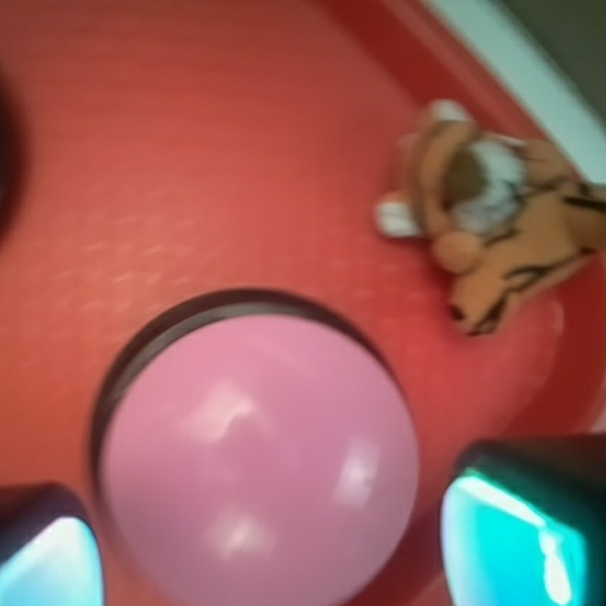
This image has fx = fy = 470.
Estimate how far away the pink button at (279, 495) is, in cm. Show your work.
Physical size ≈ 8.1 cm
Opposite edges: (169, 311), (343, 602)
Size in pixels = sqrt((343 - 169)^2 + (602 - 311)^2) = 339 px
Distance = focal length * physical size / size in pixels = 470 * 8.1 / 339 = 11.2 cm
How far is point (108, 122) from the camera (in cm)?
13.2
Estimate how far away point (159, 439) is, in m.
0.100
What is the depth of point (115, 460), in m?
0.100
